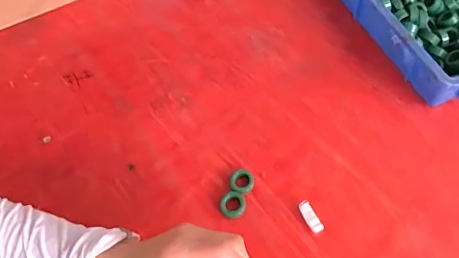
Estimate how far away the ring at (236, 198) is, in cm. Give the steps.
Edges: (232, 190), (232, 219)
Real size ≈ 3.5 cm
Size in the image = 219 − 190 = 29 px
Focal length ≈ 400 px
Depth = focal length × real size / size in the image = 400 × 3.5 / 29 = 48.3 cm
